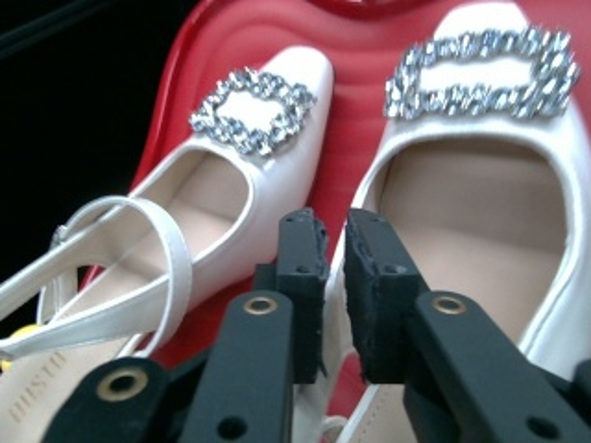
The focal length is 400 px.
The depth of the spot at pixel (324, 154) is 20 cm.
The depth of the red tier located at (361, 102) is 20 cm.
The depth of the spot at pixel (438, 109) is 15 cm.
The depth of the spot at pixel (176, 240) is 15 cm.
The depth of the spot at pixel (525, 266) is 14 cm.
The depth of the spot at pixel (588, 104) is 15 cm.
